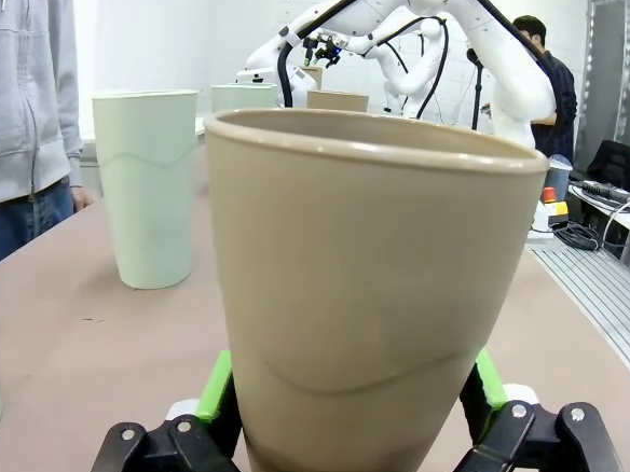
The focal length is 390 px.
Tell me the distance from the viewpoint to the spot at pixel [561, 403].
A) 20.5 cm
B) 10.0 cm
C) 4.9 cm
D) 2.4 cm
A
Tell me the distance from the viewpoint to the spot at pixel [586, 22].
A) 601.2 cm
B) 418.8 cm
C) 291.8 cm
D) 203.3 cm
C
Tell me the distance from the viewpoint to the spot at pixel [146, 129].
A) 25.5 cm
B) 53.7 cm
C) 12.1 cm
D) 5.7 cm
A
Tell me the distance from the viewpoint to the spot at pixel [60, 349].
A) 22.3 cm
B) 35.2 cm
A
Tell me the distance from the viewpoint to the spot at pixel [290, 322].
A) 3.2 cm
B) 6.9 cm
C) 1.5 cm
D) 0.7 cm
B
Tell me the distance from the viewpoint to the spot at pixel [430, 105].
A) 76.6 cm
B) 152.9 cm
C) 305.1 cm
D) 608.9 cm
C
